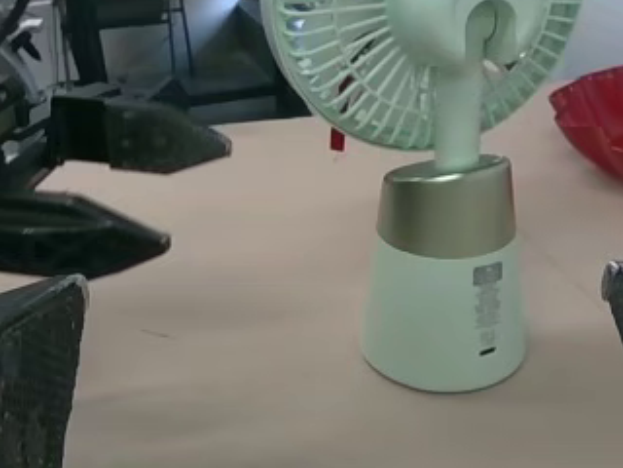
Q: the spot at 16,94 vs the spot at 440,221, which is further away
A: The spot at 440,221
Q: What's the 3D distance the spot at 47,211 to the spot at 67,143? A rough figure will do.
A: 0.08 metres
Q: What's the camera depth reading for the spot at 131,131? A rough figure will do.
A: 0.31 metres
Q: What is the direct line distance between the spot at 16,94 and the spot at 182,164? A rough figure will do.
A: 0.07 metres
Q: Say how far the spot at 440,221 is from the spot at 131,131. A rough figure will do.
A: 0.14 metres
Q: the spot at 47,211 or the spot at 277,416 nearer to camera
A: The spot at 47,211
